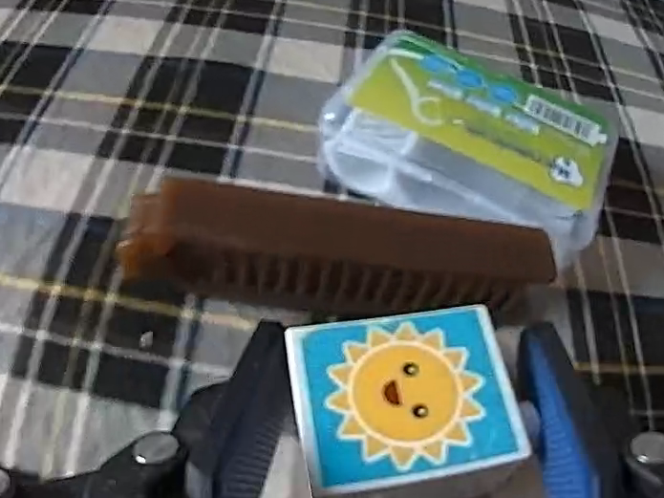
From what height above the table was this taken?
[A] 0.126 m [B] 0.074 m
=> A
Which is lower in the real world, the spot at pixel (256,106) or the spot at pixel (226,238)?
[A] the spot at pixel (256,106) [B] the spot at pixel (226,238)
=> A
